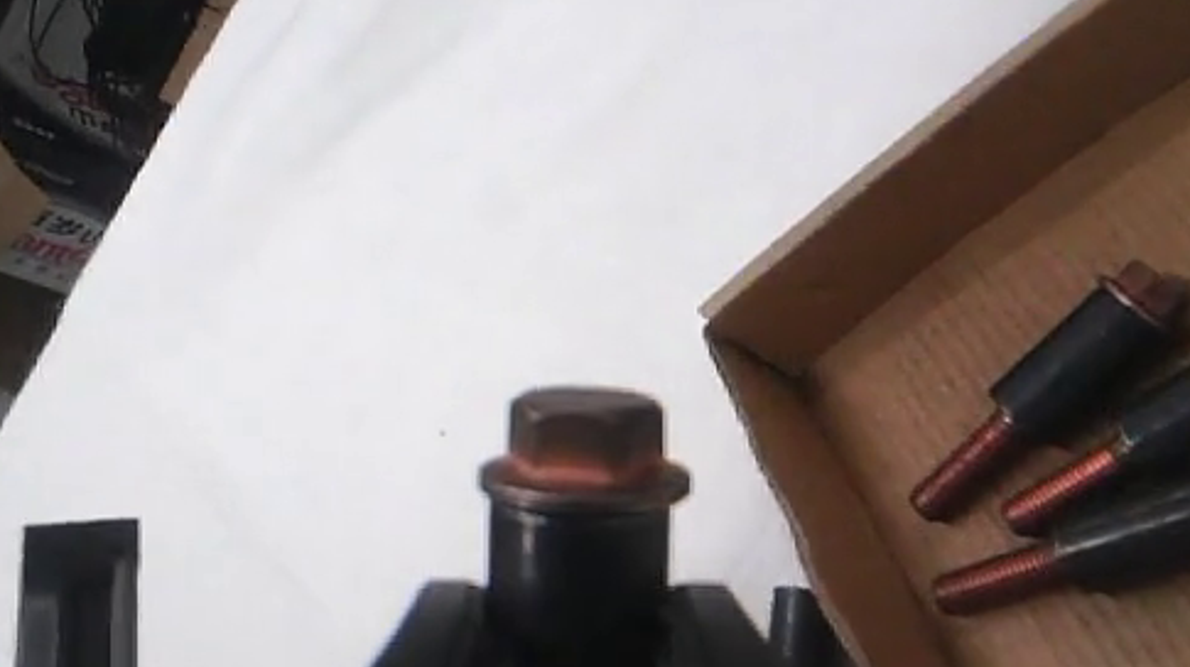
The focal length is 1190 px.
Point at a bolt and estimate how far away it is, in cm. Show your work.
Position in the image: (1124, 322)
Endpoints: (926, 515), (1170, 277)
Apparent size = √((1170 - 926)² + (515 - 277)²) = 341 px
Actual size ≈ 7.8 cm
Depth = focal length · actual size / apparent size = 1190 · 7.8 / 341 = 27.2 cm
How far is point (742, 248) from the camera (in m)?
0.369
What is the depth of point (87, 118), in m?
2.037
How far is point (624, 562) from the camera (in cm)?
10.7
